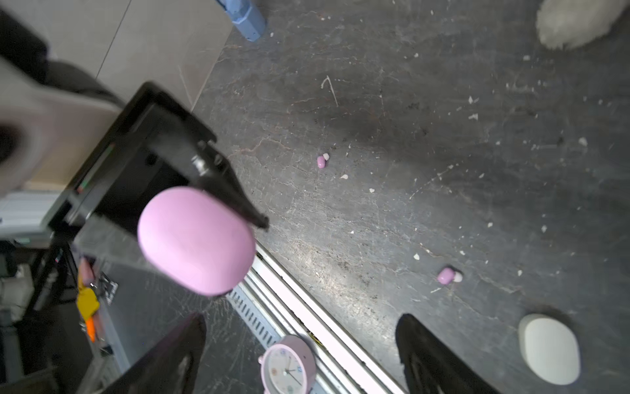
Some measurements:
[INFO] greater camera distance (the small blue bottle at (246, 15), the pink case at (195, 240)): small blue bottle
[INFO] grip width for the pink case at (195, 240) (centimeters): 5.8
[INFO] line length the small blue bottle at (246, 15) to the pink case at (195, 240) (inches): 21.8
